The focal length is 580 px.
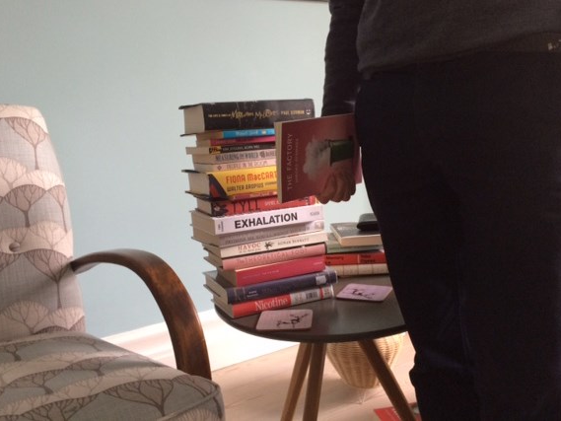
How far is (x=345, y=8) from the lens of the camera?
913 mm

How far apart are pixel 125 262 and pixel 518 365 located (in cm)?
64

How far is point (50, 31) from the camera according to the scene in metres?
1.42

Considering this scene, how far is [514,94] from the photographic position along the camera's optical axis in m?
0.62

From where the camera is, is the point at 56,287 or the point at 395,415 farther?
the point at 395,415

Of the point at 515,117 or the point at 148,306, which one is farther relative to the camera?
the point at 148,306

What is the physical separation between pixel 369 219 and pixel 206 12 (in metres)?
0.78

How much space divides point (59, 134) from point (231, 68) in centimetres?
52

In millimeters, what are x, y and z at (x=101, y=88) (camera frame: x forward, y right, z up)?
(1499, -465, 317)

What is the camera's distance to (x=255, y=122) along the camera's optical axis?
1054 mm

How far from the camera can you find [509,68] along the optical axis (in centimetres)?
63

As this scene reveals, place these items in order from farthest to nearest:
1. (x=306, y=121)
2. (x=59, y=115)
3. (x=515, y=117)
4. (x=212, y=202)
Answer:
(x=59, y=115)
(x=212, y=202)
(x=306, y=121)
(x=515, y=117)

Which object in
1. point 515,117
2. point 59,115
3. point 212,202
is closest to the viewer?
point 515,117

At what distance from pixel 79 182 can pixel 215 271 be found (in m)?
0.54

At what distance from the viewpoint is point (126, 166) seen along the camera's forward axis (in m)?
1.56

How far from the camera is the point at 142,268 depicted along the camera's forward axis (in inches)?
37.4

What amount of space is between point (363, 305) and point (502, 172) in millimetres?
464

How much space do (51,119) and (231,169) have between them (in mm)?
649

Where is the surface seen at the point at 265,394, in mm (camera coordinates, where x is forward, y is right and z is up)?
(1612, -41, -516)

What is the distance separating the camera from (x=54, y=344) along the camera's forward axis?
3.34ft

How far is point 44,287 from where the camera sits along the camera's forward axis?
1157 millimetres

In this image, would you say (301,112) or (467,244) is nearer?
(467,244)

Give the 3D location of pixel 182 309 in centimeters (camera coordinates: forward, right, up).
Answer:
(89, -15, -15)
